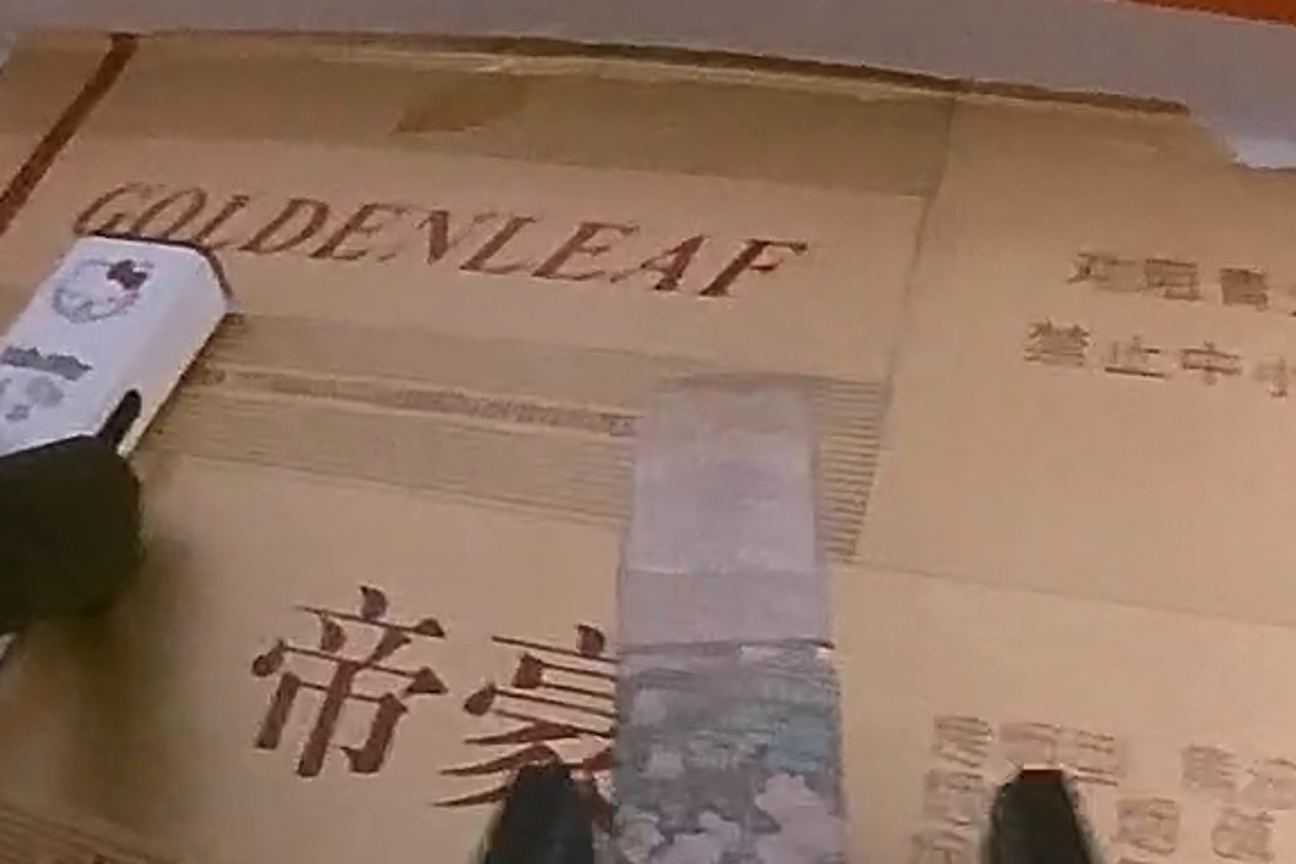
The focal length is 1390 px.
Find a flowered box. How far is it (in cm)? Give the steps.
Position in the image: (727, 822)
Edges: (613, 812), (847, 812)
Apparent span = 847 − 613 = 234 px
True span ≈ 2.0 cm
Distance = focal length × true span ÷ apparent span = 1390 × 2.0 ÷ 234 = 11.9 cm
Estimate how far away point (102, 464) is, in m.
0.141
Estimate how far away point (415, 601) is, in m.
0.147
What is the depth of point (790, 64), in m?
0.201
